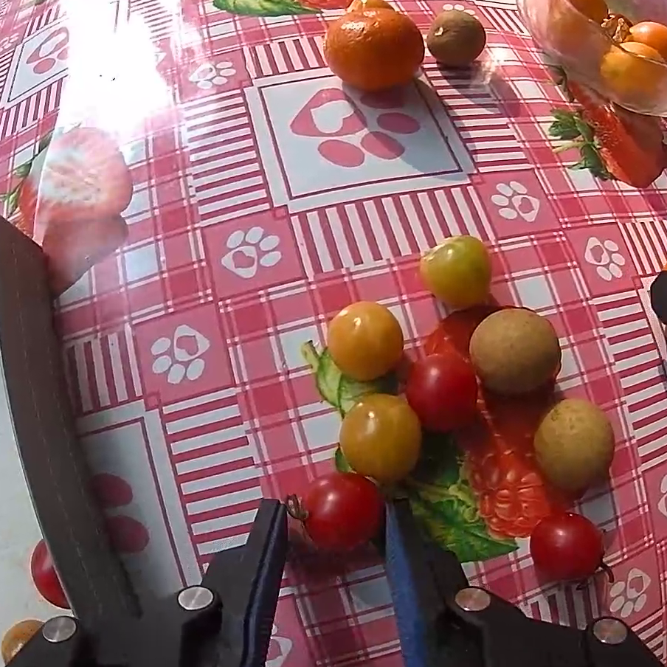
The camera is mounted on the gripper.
the red cherry tomato how wide
[A] 21.8 cm
[B] 4.8 cm
[C] 10.2 cm
[D] 2.3 cm
Answer: D
Can you estimate how far the longan at pixel (454, 37) is from the grey tray at pixel (26, 365)?
[A] 19.5 cm
[B] 28.7 cm
Answer: A
Depth-wise, which is further back, the longan or the red cherry tomato?
[A] the longan
[B] the red cherry tomato
Answer: A
How far back from the lens is the grey tray?
[A] 5.9 cm
[B] 10.7 cm
Answer: B
